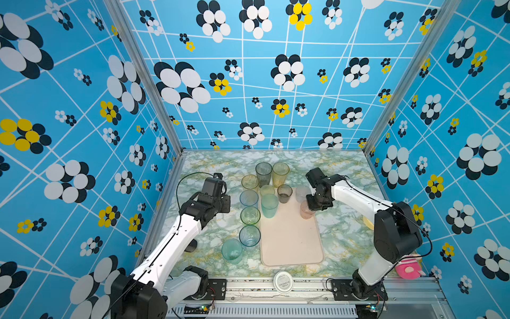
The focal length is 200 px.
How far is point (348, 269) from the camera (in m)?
0.80
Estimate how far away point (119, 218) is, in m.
0.76
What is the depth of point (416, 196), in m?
0.87
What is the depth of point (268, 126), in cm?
114.3
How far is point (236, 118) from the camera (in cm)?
110.1
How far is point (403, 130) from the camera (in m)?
0.95
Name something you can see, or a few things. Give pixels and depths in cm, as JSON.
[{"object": "small grey glass", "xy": [284, 191], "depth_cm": 99.6}, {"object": "teal glass", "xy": [270, 205], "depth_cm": 87.0}, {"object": "teal glass lowest", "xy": [232, 250], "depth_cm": 84.4}, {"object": "blue short glass", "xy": [248, 197], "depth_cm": 93.3}, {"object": "blue glass", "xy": [249, 237], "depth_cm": 85.8}, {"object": "tall grey glass", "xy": [263, 174], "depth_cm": 95.1}]
